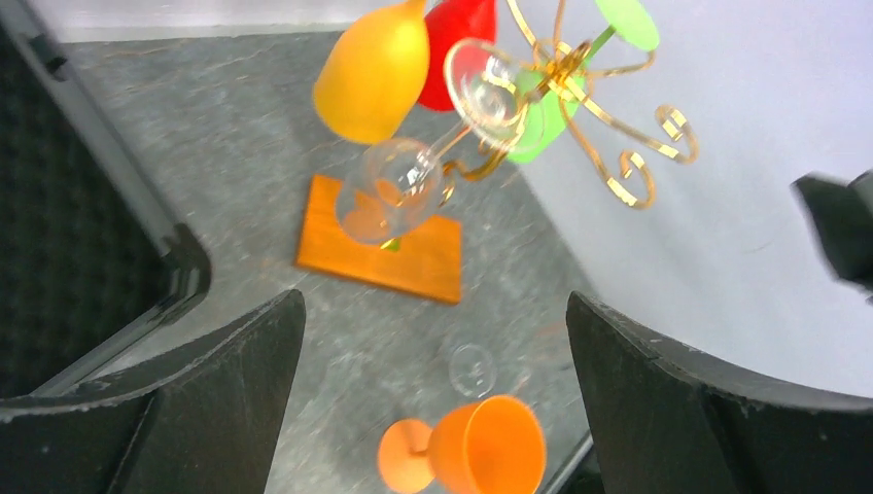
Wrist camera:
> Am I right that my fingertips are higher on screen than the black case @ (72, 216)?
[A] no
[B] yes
A
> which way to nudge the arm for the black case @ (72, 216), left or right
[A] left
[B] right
A
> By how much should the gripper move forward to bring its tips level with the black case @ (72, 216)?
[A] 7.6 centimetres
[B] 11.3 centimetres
B
